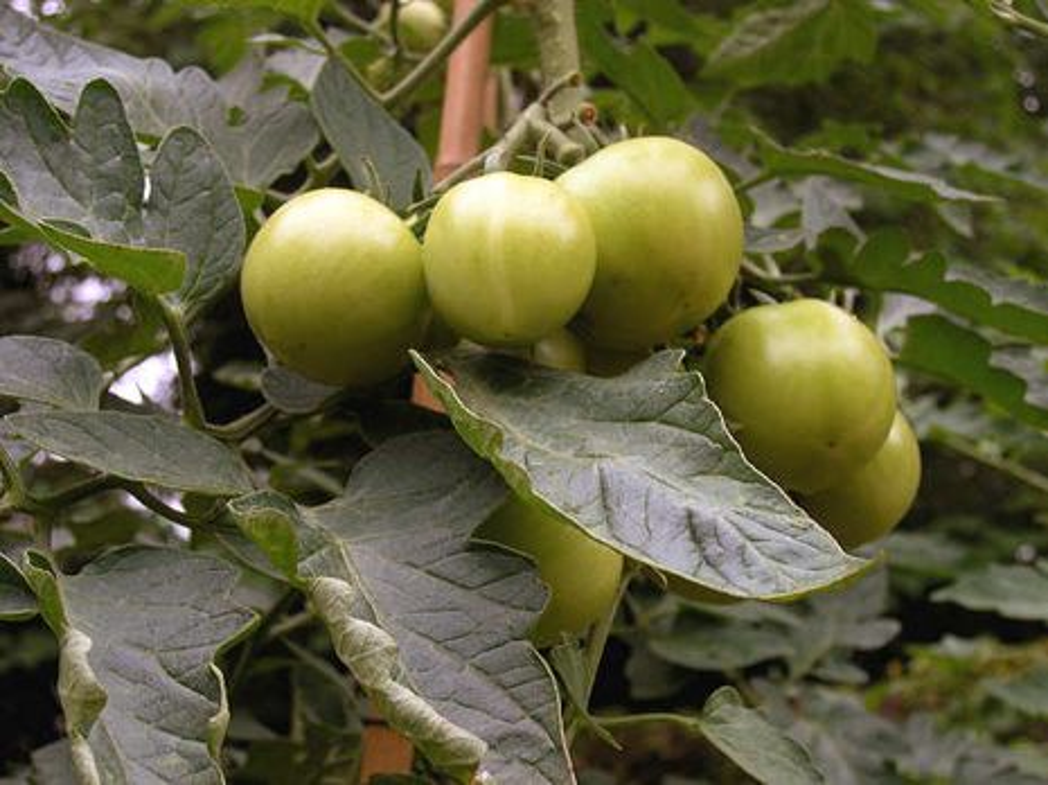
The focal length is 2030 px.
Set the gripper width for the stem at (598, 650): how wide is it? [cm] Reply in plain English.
roughly 0.6 cm
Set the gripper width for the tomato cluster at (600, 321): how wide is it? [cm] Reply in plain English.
roughly 21.0 cm
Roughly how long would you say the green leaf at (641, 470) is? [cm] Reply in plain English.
I'd say 13.1 cm.
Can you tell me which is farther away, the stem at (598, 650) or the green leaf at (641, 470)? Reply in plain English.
The stem sits farther back.
